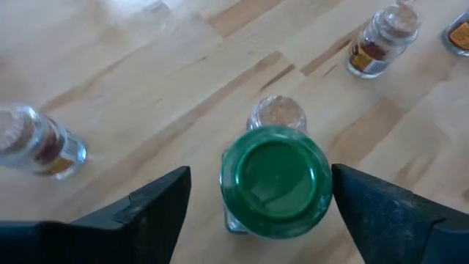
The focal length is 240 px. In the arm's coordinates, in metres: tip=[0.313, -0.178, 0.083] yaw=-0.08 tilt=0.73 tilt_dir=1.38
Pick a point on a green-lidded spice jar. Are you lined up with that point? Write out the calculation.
Green-lidded spice jar: at (275, 181)
Going straight down, the gripper lands at: (257, 175)
Offset right in the picture ~ 0.004 m
Offset up in the picture ~ -0.006 m
Picture right, in the arm's axes = (cos(yaw), sin(yaw)) = (cos(-0.08), sin(-0.08)) = (0.997, -0.080)
Picture up, in the arm's axes = (-sin(yaw), cos(yaw)) = (0.080, 0.997)
Move = offset right * picture right + offset up * picture up = 0.004 * (0.997, -0.080) + (-0.006) * (0.080, 0.997) = (0.004, -0.006) m
Target = tip + move = (0.313, -0.178) + (0.004, -0.006) = (0.317, -0.184) m
Length of the move = sqrt(0.004**2 + (-0.006)**2) = 0.007 m
Lined up (within 0.02 m)? 0.007 < 0.02, so yes
